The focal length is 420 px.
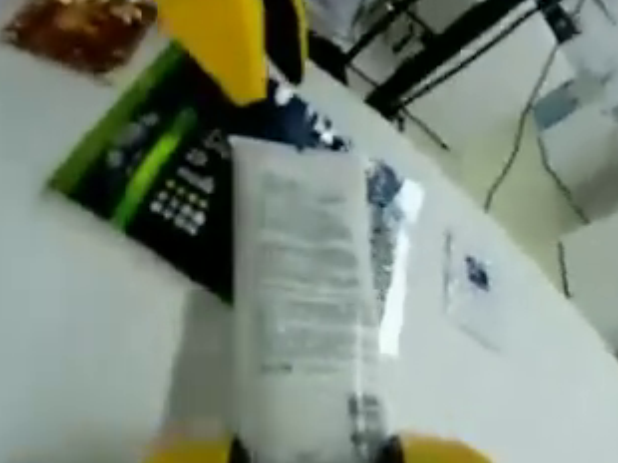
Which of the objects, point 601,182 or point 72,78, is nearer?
point 72,78

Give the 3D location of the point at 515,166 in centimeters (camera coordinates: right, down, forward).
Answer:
(134.8, -44.0, 248.1)

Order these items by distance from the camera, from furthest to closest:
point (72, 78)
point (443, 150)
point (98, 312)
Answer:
point (443, 150)
point (72, 78)
point (98, 312)

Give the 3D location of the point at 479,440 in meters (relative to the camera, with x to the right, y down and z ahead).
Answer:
(0.098, 0.119, 0.204)

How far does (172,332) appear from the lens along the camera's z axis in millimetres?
133

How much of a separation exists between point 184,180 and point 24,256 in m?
0.068

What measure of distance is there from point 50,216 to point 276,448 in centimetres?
10.3

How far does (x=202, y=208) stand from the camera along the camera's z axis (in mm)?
156

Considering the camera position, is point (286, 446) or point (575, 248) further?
point (575, 248)

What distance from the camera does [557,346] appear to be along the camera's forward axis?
31.3 centimetres

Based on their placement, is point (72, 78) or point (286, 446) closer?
point (286, 446)

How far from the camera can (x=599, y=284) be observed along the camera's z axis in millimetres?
2103

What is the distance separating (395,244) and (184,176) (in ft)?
0.382

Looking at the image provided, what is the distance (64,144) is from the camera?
0.133 meters

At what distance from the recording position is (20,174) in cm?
11.9

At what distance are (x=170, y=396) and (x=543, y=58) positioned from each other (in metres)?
1.842

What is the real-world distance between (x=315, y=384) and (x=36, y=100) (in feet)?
0.474

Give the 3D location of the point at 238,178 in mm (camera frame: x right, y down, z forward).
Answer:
(-27, -20, 158)

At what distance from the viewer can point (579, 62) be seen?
325.3cm

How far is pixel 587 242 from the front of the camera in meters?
2.319

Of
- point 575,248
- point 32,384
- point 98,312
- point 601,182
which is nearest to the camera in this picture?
point 32,384

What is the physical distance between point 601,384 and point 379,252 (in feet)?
1.226

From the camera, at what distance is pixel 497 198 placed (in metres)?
2.086
